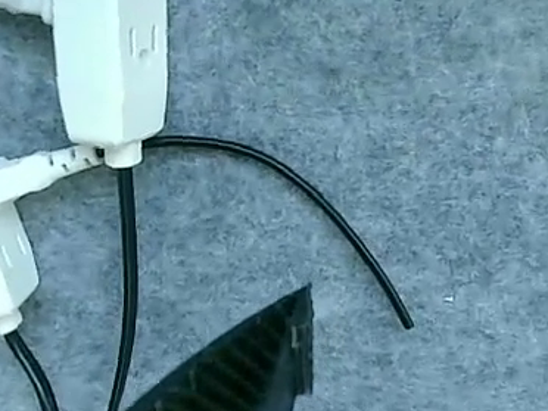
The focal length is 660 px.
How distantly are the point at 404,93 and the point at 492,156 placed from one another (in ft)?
0.112

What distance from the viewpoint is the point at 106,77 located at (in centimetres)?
18.5

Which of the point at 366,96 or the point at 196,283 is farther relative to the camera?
the point at 196,283

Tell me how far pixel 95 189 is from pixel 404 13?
11.5 cm

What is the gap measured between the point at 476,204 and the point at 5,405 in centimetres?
19.0

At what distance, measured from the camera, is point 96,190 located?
230 mm

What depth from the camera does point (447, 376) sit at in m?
0.228

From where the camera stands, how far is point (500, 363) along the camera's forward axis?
0.222 metres

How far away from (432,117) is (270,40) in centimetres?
5.4

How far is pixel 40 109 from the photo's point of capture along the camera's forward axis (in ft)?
0.734

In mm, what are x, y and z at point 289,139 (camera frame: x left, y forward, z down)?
(-5, 212, -21)

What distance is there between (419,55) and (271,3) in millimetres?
46

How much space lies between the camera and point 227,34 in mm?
205

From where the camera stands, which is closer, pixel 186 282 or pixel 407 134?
pixel 407 134

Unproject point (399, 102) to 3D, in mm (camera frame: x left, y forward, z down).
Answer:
(-39, 202, -32)

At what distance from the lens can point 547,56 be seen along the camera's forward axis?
0.190m

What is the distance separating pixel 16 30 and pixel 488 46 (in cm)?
14.4

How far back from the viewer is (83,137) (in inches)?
7.64

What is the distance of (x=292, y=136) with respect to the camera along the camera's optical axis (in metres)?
0.211

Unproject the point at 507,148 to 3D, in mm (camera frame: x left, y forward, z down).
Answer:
(-72, 200, -18)

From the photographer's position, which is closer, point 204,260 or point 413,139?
point 413,139
